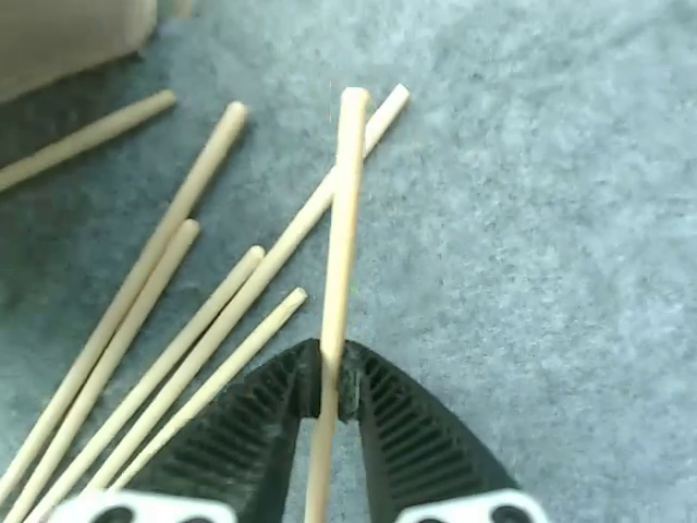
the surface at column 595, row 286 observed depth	5.9 in
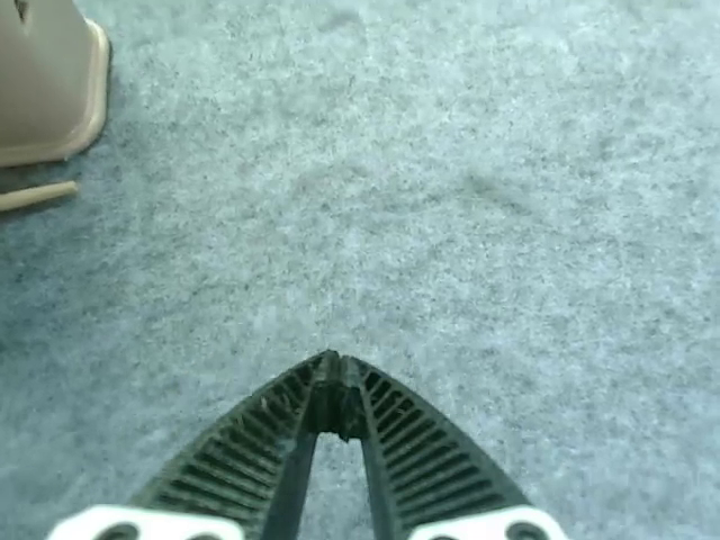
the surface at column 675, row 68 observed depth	8.0 in
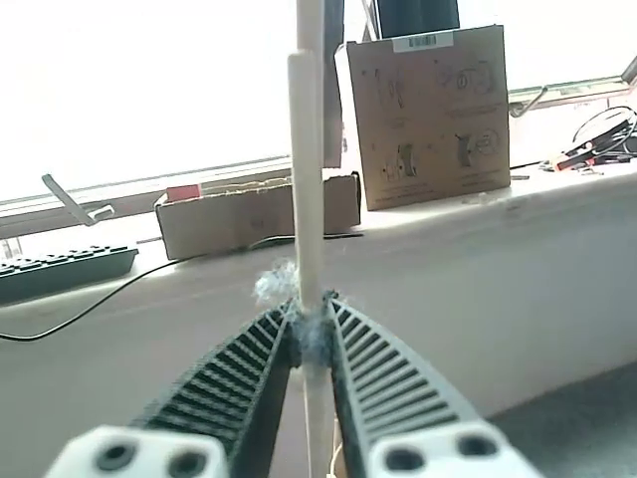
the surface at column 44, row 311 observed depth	14.1 in
